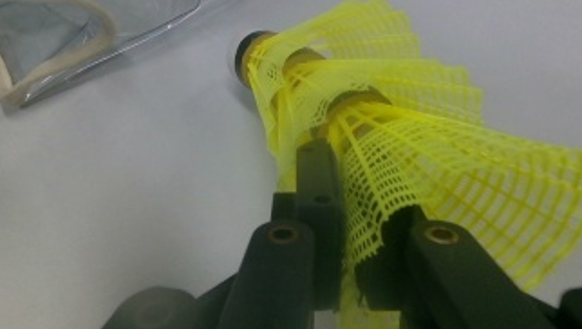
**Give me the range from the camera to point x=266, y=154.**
Estimated at 16.1cm.

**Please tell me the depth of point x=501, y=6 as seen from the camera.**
The camera is 18.2cm from point x=501, y=6.

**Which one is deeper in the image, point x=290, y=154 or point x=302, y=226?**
My answer is point x=290, y=154.

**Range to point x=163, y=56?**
It's roughly 21.0cm from the lens.

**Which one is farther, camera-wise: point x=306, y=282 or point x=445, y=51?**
Point x=445, y=51 is further away.

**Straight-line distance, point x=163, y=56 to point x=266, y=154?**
About 9.3cm, straight-line.

